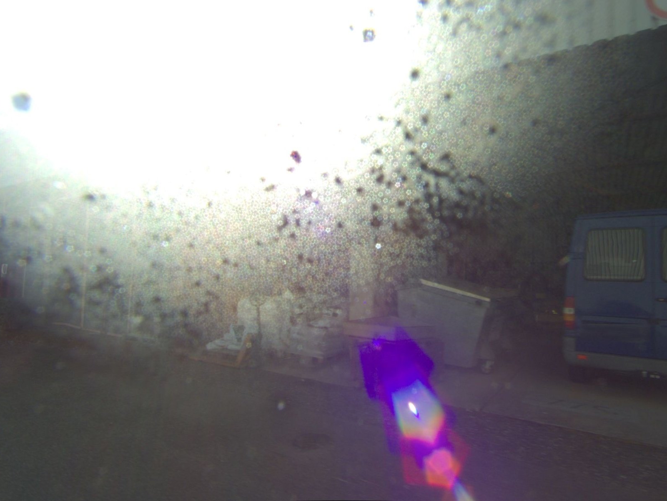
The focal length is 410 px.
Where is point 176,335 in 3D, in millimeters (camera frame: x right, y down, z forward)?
(-3049, 1583, 7988)

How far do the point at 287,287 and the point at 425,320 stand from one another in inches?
146

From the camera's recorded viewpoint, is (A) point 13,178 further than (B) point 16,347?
Yes

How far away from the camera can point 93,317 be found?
387 inches

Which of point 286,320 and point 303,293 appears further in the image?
point 303,293

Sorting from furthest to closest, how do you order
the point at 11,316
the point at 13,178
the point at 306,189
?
the point at 306,189
the point at 13,178
the point at 11,316

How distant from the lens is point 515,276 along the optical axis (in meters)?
15.7

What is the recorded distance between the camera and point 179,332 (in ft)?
26.3

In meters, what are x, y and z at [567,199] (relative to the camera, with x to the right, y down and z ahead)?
(8.18, -1.72, 14.13)

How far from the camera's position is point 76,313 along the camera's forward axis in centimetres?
1090

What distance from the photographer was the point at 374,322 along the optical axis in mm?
5988

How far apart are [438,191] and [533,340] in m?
6.71

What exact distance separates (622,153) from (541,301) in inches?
201

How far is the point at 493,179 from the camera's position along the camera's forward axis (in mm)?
13104

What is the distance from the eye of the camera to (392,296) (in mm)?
7440

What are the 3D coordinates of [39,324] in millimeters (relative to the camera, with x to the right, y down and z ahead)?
(-7383, 1778, 10426)

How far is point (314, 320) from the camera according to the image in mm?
7614

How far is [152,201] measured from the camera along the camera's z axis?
21107mm

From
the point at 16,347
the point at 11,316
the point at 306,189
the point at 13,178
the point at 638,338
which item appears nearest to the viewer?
the point at 638,338

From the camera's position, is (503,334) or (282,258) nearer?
(503,334)

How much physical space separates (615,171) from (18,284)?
2026 cm

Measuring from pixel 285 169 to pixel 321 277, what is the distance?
5.43 metres

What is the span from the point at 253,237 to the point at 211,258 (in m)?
1.07
